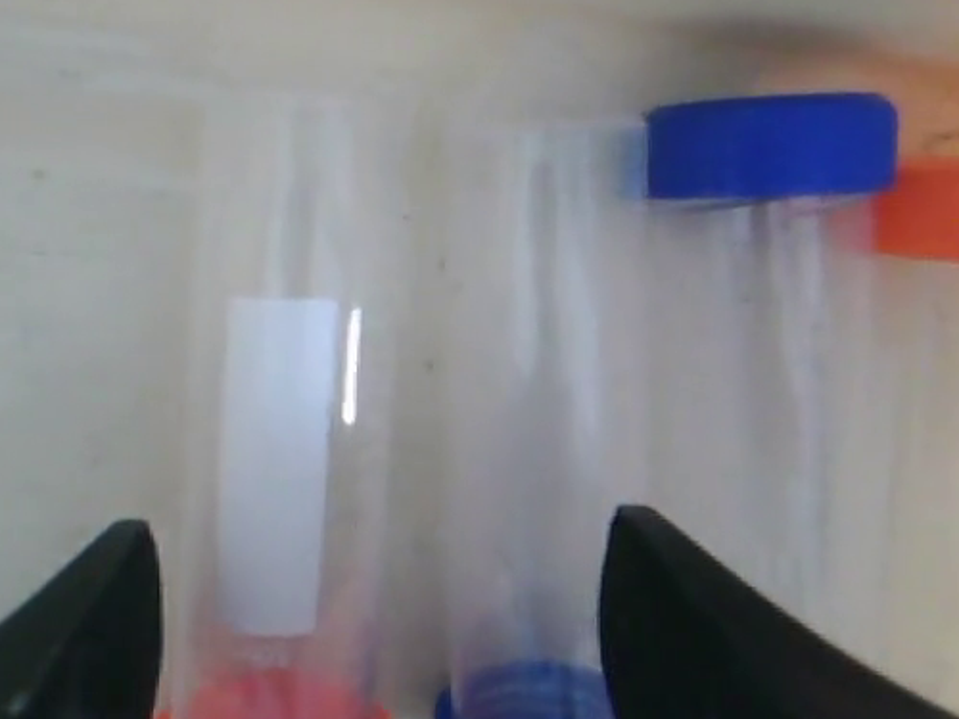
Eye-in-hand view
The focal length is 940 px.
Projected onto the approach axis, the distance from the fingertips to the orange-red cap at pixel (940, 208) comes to 32 millimetres.
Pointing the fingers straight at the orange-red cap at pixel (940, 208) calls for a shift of 82 millimetres right and 41 millimetres up.
